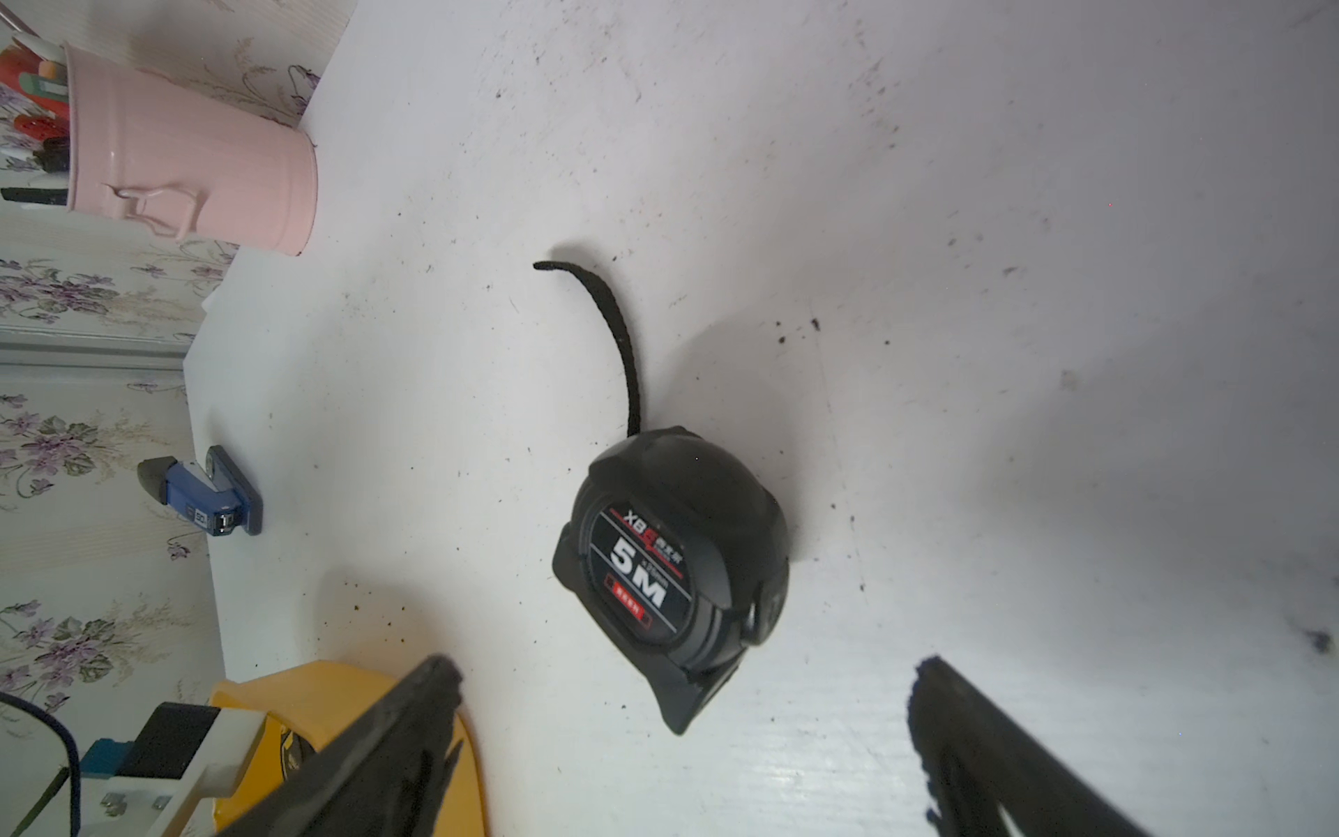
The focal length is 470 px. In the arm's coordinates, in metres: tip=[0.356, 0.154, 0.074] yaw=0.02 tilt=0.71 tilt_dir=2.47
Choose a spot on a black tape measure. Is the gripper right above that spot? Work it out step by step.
Black tape measure: pixel (671, 553)
Spot straight below the gripper: (749, 617)
Gap right in the image ≈ -0.020 m
Gap up in the image ≈ 0.014 m
Image right, in the arm's axes = (cos(yaw), sin(yaw)) = (cos(0.02), sin(0.02)) = (1.000, 0.020)
Image up, in the arm's axes = (-sin(yaw), cos(yaw)) = (-0.020, 1.000)
Move = gap right × image right + gap up × image up = -0.020 × (1.000, 0.020) + 0.014 × (-0.020, 1.000) = (-0.020, 0.014) m
New position = tip + move = (0.356, 0.154) + (-0.020, 0.014) = (0.336, 0.168) m
Distance to move = √((-0.020)² + 0.014²) = 0.024 m
Lined up (within 0.02 m)? 0.024 ≥ 0.02, so no
